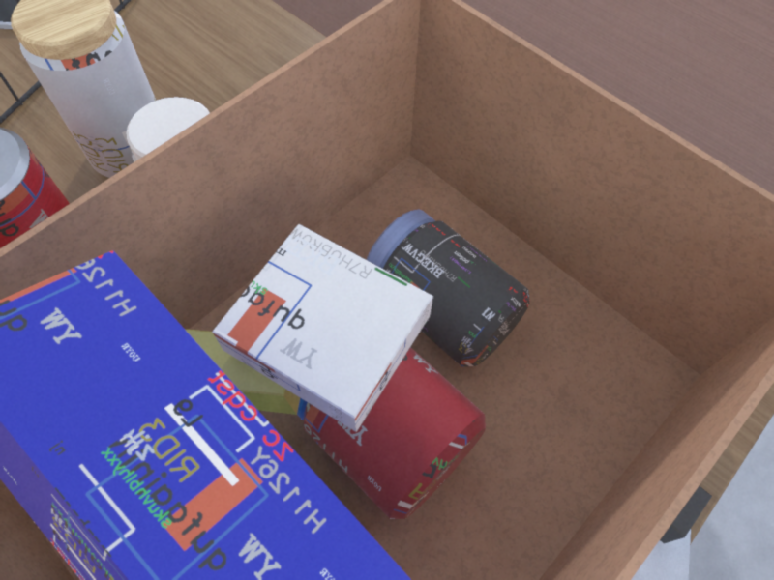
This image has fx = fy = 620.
Given 390mm, is the spot at (523, 272) nearer the camera than that? Answer: no
How much distance separates the camera from the box at (325, 325) in mm? Answer: 316
Which is at less depth: the spot at (445, 256) or the jar at (401, 437)? Answer: jar at (401, 437)
distance camera the spot at (556, 454)
Give it in mm. Answer: 422
Judging from the image, how far is the spot at (531, 387) from the box at (325, 325) in mm? Answer: 194
From this vantage point, how far off is the spot at (531, 387) in mm? Answer: 445
